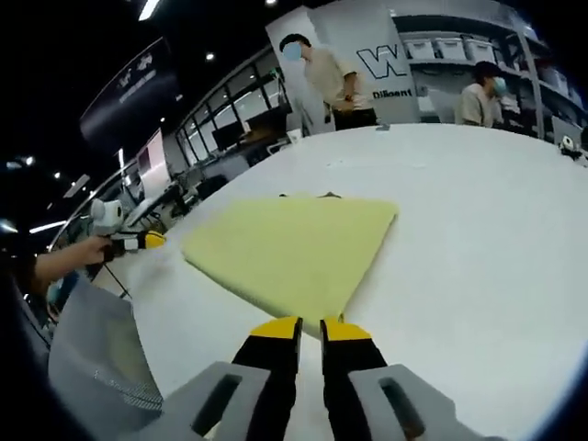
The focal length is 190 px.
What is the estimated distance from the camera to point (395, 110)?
1.988 m

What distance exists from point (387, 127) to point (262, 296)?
86.1cm

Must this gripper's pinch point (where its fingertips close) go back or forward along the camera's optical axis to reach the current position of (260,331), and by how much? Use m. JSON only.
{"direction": "back", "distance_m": 0.038}

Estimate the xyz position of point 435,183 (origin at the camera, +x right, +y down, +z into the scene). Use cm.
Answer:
(23.7, -8.4, 28.5)

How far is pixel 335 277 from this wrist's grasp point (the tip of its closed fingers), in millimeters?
75

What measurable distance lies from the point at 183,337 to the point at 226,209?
0.374m

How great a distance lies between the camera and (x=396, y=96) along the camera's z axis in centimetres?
184.6

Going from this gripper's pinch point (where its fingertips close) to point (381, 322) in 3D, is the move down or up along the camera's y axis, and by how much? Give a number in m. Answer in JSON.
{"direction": "down", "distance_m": 0.025}

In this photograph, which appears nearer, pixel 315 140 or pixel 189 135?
pixel 315 140

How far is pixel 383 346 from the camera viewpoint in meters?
0.128

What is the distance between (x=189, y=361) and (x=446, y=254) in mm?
315

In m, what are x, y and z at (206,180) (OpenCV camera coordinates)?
(-1.424, -0.719, 2.496)

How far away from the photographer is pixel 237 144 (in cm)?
268.7

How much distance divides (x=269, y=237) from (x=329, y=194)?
141 mm

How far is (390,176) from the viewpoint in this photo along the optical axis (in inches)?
13.89

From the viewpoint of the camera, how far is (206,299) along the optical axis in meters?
0.236

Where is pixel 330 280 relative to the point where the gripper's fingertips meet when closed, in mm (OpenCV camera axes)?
(16, -2, 70)

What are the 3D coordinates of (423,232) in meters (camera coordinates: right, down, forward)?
(0.148, 0.004, 0.211)

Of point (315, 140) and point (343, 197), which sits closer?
point (343, 197)

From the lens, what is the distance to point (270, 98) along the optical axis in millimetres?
3215

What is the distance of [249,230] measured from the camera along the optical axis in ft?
1.127

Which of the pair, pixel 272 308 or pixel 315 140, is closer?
pixel 272 308

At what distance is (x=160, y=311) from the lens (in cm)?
23.8

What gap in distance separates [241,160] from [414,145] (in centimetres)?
208.3

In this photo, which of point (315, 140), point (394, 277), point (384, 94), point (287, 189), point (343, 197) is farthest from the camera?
point (384, 94)

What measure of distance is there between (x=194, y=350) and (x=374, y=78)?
9.472 feet

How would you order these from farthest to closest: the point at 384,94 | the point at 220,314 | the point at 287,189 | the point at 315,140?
the point at 384,94, the point at 315,140, the point at 287,189, the point at 220,314
